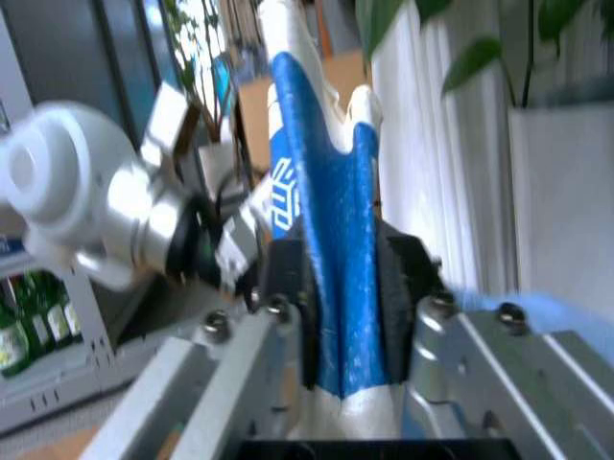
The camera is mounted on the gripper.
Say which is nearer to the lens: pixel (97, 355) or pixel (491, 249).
Pixel (491, 249)
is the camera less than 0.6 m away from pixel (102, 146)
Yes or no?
Yes
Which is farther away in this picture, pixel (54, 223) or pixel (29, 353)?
Pixel (29, 353)
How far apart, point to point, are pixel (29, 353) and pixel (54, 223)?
1.013 m
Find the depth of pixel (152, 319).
0.972 m
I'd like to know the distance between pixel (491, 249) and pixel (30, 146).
0.706 m
